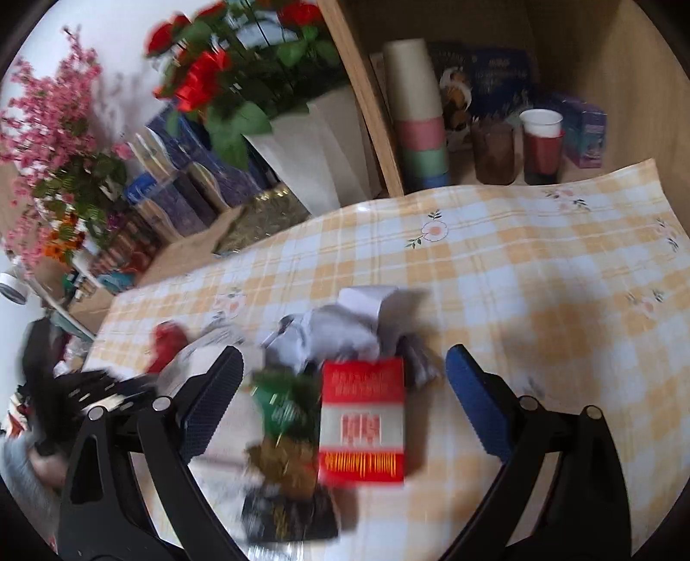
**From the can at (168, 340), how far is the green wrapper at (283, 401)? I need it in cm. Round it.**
Around 16 cm

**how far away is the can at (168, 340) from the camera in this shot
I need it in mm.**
Around 233 mm

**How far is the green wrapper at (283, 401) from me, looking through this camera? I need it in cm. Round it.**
Around 16 cm

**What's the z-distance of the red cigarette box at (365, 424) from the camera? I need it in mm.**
Around 150 mm

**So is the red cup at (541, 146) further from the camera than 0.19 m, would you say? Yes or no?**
Yes

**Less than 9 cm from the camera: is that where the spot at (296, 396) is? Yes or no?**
No

